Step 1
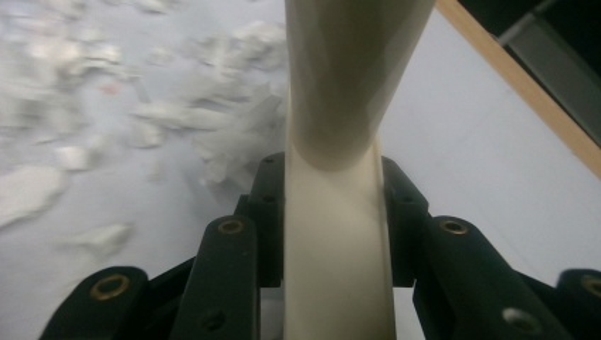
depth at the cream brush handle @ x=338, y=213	84 mm
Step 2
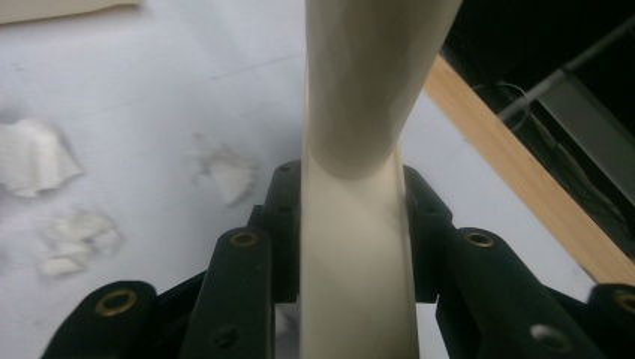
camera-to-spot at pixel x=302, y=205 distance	87 mm
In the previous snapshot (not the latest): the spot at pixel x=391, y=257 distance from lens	80 mm
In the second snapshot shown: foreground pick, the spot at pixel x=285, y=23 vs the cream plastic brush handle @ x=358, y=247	the cream plastic brush handle @ x=358, y=247
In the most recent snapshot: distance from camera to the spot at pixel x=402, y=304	74 mm
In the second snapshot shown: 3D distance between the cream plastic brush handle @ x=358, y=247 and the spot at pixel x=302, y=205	19 mm
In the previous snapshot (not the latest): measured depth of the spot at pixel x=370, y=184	89 mm
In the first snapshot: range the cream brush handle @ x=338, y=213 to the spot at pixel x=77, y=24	167 mm
